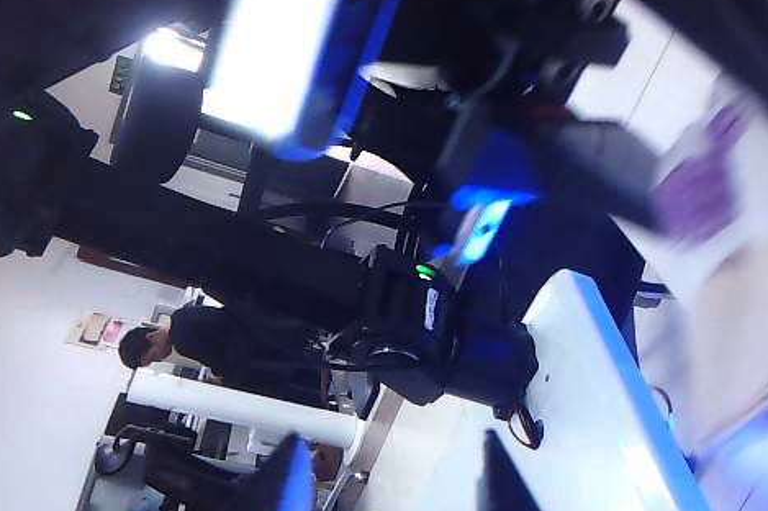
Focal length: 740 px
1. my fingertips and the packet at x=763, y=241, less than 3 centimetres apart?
no
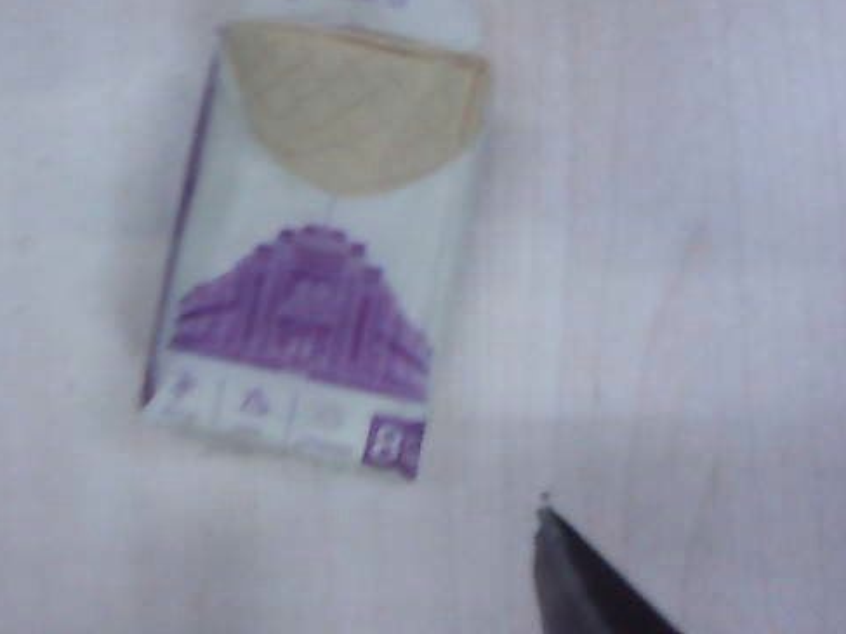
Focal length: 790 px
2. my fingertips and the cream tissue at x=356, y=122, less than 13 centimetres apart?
yes
